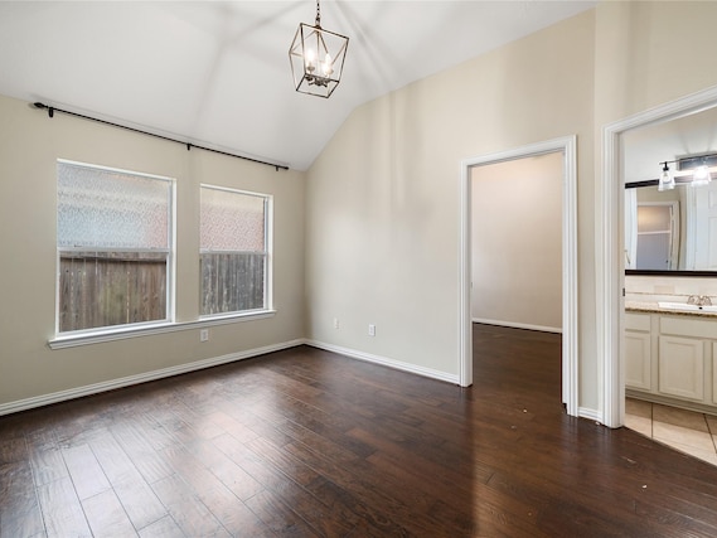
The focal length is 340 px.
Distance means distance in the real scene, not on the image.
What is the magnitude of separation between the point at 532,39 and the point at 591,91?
0.70 metres

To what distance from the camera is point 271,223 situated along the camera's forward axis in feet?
14.7

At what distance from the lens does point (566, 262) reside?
2530mm

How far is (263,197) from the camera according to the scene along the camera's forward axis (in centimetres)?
447

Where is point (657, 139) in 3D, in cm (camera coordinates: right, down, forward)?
(268, -116, 287)

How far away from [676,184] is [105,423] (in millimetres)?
5354

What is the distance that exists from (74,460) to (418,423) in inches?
85.6

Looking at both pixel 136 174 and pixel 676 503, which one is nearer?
pixel 676 503

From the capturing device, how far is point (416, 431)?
234 cm

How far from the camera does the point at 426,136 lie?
11.2 ft

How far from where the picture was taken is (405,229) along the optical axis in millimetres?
3599

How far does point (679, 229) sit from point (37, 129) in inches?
227

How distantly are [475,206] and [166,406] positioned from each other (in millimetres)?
5863

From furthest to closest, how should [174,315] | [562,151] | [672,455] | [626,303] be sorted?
[174,315] → [626,303] → [562,151] → [672,455]

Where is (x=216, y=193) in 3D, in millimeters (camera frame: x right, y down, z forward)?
(-1656, -889, 4041)

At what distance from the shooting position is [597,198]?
2.35 metres

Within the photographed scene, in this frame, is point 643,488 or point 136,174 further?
point 136,174

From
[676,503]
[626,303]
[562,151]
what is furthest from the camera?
[626,303]

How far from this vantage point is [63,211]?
3.08 meters

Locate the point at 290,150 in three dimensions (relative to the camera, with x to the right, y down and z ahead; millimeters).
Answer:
(-854, -1513, 4344)

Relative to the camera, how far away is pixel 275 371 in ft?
12.2

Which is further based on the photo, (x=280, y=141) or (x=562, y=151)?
(x=280, y=141)

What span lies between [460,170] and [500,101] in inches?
25.8
